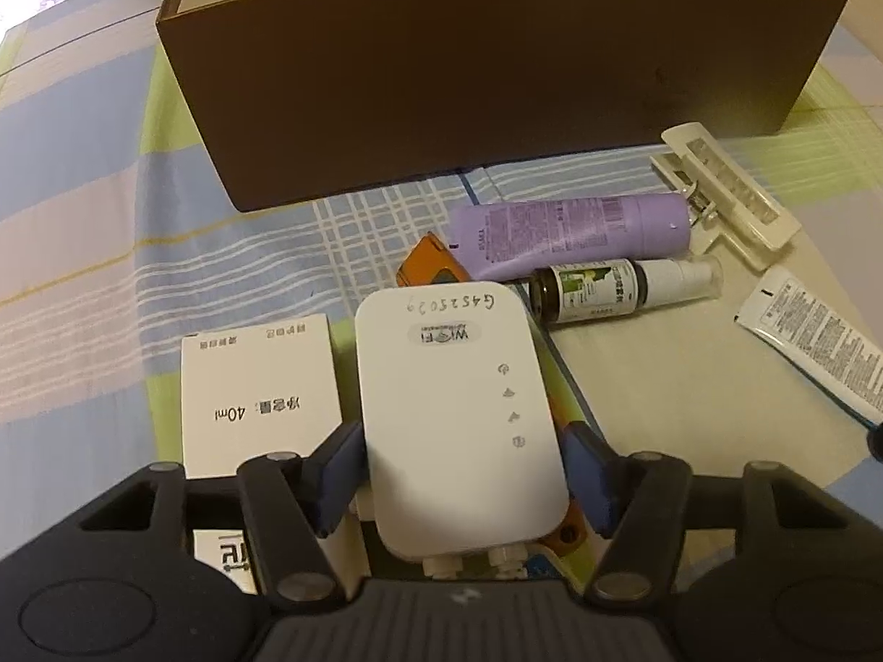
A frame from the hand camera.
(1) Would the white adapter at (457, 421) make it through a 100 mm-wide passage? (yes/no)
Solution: Yes.
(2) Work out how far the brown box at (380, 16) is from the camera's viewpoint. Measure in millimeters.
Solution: 185 mm.
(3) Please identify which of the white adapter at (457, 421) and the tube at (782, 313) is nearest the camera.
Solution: The white adapter.
